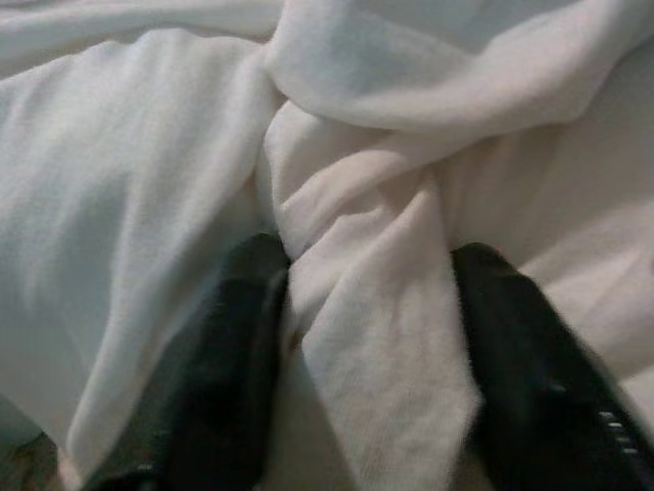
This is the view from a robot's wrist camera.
**Depth ordering question: pixel 448,355 in front of pixel 79,139 relative to the camera? True or false?**
True.

**I'm wondering how far pixel 19,354 is from pixel 274,270. Round it.**
7 centimetres.

**what is distance of pixel 406,207 to the camera
Round it.**
8 centimetres.

**More than 5 centimetres between the camera and pixel 148,283? True or false?**
True.

**Range to pixel 274,270? Round it.**
8 centimetres.

**how far is it pixel 406,207 to pixel 148,283
Round it.**
5 centimetres.

**So how far away from us is pixel 234,145 in this picture? Round it.**
9 centimetres.

